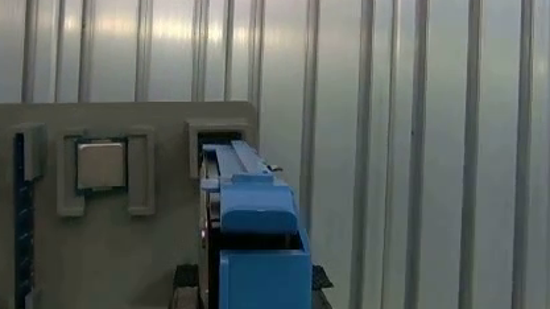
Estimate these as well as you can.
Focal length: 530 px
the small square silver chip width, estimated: 3 cm
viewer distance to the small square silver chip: 35 cm
